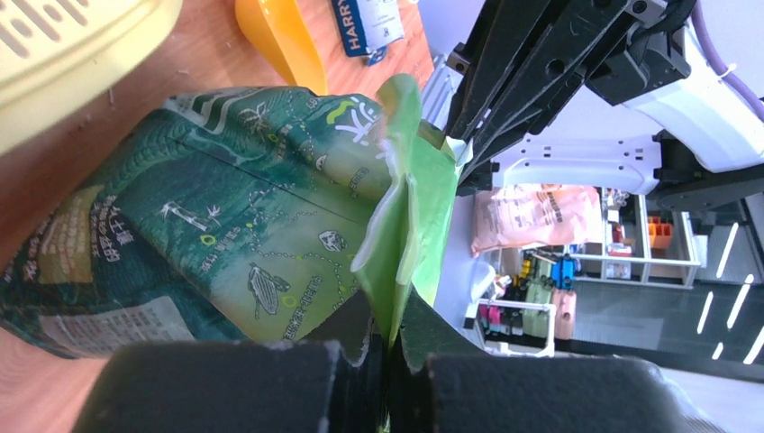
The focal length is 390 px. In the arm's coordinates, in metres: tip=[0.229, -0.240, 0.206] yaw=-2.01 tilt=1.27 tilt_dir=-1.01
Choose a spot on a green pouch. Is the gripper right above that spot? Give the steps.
Green pouch: at (263, 205)
Going straight down, the gripper lands at: (341, 263)
Error right in the picture ≈ -0.009 m
Error up in the picture ≈ 0.024 m
Picture right, in the arm's axes = (cos(yaw), sin(yaw)) = (cos(-2.01), sin(-2.01)) = (-0.425, -0.905)
Picture up, in the arm's axes = (-sin(yaw), cos(yaw)) = (0.905, -0.425)
Move = error right × picture right + error up × picture up = -0.009 × (-0.425, -0.905) + 0.024 × (0.905, -0.425) = (0.026, -0.002) m
Goal = tip + move = (0.229, -0.240) + (0.026, -0.002) = (0.255, -0.242) m
Length of the move = √(0.026² + (-0.002)²) = 0.026 m
Lined up (within 0.02 m)? 0.026 ≥ 0.02, so no
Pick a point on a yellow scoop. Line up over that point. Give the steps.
Yellow scoop: at (263, 29)
Going straight down, the gripper lands at: (341, 263)
Error right in the picture ≈ 0.082 m (measured parallel to the ground, though from here the point appears left of the landing spot)
Error up in the picture ≈ 0.176 m
Picture right, in the arm's axes = (cos(yaw), sin(yaw)) = (cos(-2.01), sin(-2.01)) = (-0.425, -0.905)
Picture up, in the arm's axes = (-sin(yaw), cos(yaw)) = (0.905, -0.425)
Move = error right × picture right + error up × picture up = 0.082 × (-0.425, -0.905) + 0.176 × (0.905, -0.425) = (0.124, -0.149) m
Goal = tip + move = (0.229, -0.240) + (0.124, -0.149) = (0.353, -0.389) m
Length of the move = √(0.124² + (-0.149)²) = 0.194 m
Already lined up (within 0.02 m)? 0.194 ≥ 0.02, so no
